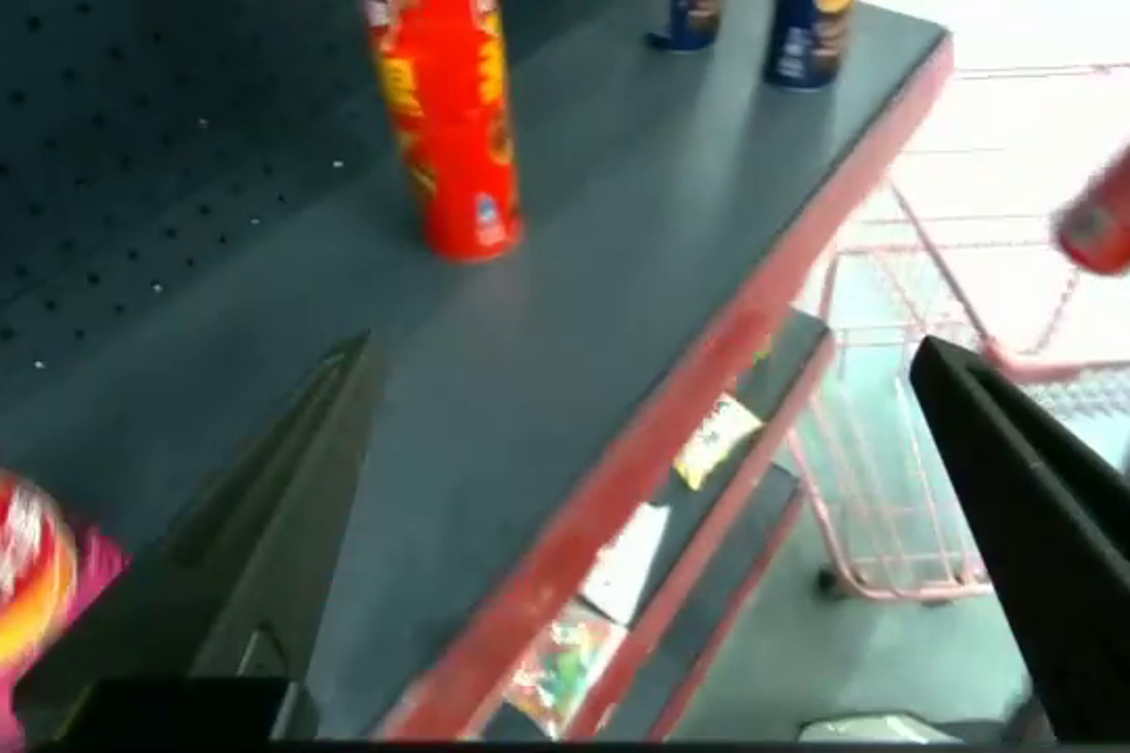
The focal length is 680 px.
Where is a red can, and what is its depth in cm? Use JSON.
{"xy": [438, 40], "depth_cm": 33.3}
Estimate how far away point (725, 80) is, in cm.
57.3
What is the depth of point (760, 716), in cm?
113.9
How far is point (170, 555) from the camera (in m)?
0.078
